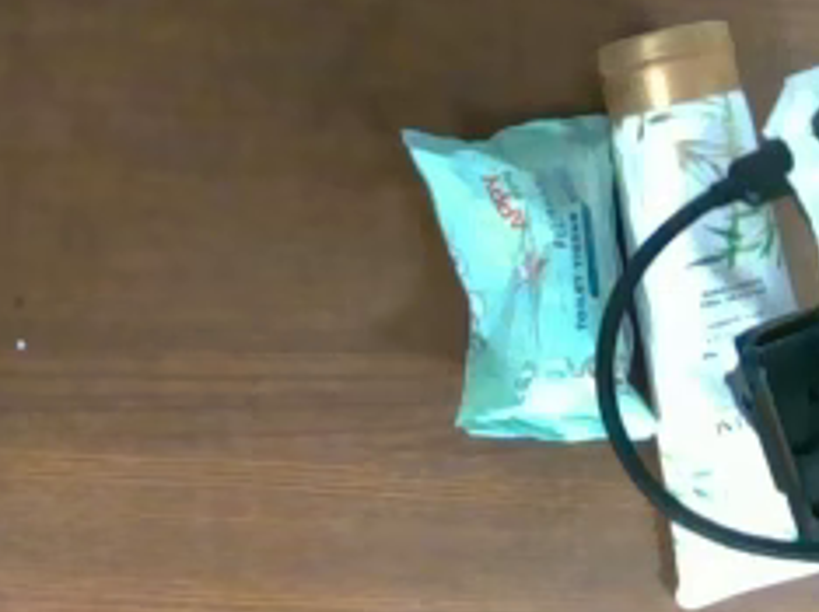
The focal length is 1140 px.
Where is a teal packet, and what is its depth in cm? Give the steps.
Pixel: (523, 187)
Endpoints: (507, 129), (532, 440)
Apparent span = sqrt((532 - 507)^2 + (440 - 129)^2) = 312 px
Physical span ≈ 11.2 cm
Distance from the camera = focal length * physical span / apparent span = 1140 * 11.2 / 312 = 40.9 cm
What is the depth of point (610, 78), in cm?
42.9
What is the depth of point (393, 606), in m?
0.429
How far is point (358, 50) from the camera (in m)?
0.436
